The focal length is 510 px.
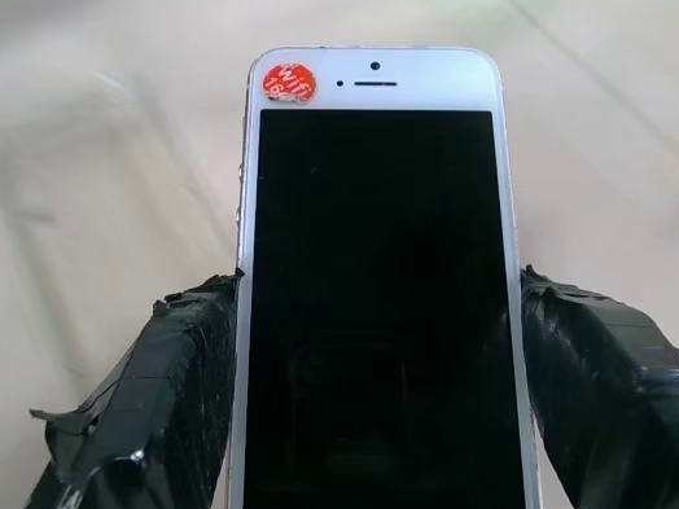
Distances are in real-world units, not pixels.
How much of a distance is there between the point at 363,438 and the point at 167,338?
0.132 ft

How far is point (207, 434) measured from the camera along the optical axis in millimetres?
74

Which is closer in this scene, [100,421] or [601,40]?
[100,421]

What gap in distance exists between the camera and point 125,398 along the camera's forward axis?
0.061m

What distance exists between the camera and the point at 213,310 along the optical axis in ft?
0.274

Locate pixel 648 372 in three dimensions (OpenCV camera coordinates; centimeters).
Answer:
(3.7, 1.4, 6.2)

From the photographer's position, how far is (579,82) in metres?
0.193

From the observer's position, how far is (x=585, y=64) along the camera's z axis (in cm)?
19.8

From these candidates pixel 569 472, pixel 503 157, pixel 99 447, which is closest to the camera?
pixel 99 447

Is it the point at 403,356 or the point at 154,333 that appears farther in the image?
the point at 403,356

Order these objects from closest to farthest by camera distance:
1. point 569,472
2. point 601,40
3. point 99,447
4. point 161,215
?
point 99,447
point 569,472
point 161,215
point 601,40

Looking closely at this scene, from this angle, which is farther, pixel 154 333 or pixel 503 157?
pixel 503 157

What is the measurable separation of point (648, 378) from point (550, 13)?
193mm

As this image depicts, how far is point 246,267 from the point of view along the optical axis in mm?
102

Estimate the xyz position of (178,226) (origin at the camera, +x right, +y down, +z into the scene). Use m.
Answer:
(-0.051, -0.009, 0.161)

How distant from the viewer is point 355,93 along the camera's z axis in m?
0.118

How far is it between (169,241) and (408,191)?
0.279 feet

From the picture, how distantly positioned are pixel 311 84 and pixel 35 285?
0.104m

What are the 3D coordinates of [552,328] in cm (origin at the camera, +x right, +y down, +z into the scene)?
(3.5, 1.2, 8.4)

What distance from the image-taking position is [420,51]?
12.0cm

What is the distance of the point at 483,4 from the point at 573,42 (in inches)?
1.54

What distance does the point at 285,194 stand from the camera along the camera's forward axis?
4.32 inches
